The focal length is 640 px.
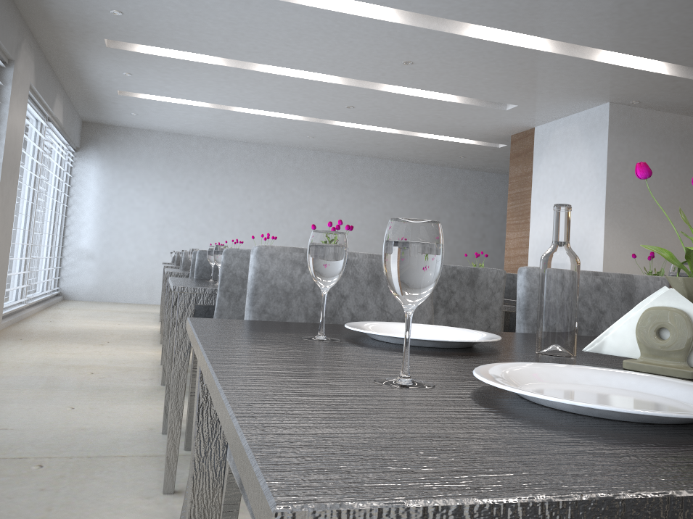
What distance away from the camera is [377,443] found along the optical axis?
359mm

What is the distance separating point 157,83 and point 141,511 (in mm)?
5580

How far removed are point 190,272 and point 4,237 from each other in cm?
259

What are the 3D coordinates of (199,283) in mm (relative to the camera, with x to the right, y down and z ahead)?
(-512, 83, 2250)

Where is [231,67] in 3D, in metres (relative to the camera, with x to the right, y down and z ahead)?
(-1.07, -1.79, 5.88)

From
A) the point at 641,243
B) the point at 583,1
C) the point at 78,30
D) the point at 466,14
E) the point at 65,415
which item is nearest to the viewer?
the point at 65,415

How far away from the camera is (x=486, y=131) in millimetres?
7707

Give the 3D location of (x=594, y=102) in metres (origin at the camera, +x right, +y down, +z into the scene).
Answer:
(2.42, -1.53, 6.12)

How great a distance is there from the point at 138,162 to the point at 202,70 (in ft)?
11.7

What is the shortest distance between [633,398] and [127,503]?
1.74 meters

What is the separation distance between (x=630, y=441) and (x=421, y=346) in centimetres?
43

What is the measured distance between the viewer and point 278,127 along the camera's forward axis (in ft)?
27.4

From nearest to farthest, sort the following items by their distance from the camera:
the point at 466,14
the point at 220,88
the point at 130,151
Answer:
the point at 466,14 → the point at 220,88 → the point at 130,151

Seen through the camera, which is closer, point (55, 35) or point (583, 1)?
point (583, 1)

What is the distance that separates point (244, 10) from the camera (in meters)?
4.47

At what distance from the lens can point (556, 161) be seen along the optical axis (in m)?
6.86

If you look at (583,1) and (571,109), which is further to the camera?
(571,109)

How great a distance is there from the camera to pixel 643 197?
20.3ft

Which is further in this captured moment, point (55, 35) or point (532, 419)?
point (55, 35)

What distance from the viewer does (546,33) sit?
14.7 ft

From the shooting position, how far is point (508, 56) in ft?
16.5

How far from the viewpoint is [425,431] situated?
0.39 meters

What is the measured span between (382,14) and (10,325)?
420cm
